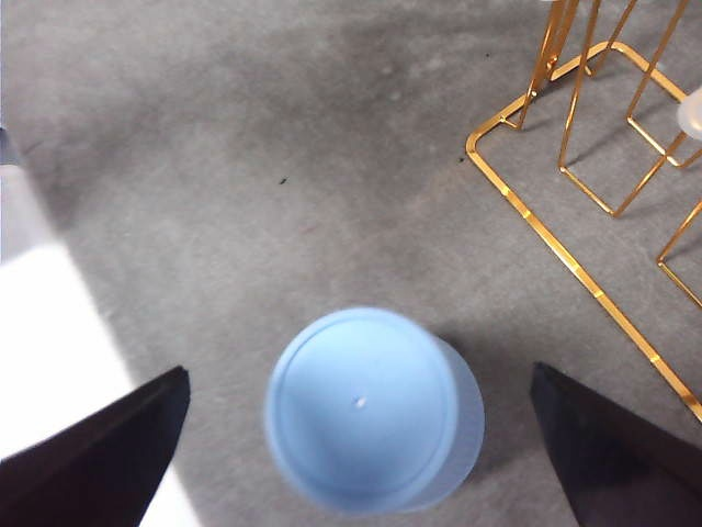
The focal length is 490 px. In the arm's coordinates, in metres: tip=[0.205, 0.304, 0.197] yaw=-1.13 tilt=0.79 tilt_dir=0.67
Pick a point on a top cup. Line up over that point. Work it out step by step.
Top cup: at (368, 406)
Spot straight below the gripper: (397, 408)
Error right in the image ~ -0.011 m
Error up in the image ~ 0.001 m
Image right, in the arm's axes = (cos(yaw), sin(yaw)) = (cos(-1.13), sin(-1.13)) = (0.427, -0.904)
Image up, in the arm's axes = (-sin(yaw), cos(yaw)) = (0.904, 0.427)
Move = error right * image right + error up * image up = -0.011 * (0.427, -0.904) + 0.001 * (0.904, 0.427) = (-0.004, 0.010) m
Target = tip + move = (0.205, 0.304) + (-0.004, 0.010) = (0.201, 0.314) m
Length of the move = sqrt((-0.004)**2 + 0.010**2) = 0.011 m
Lined up already (within 0.02 m)? 0.011 < 0.02, so yes
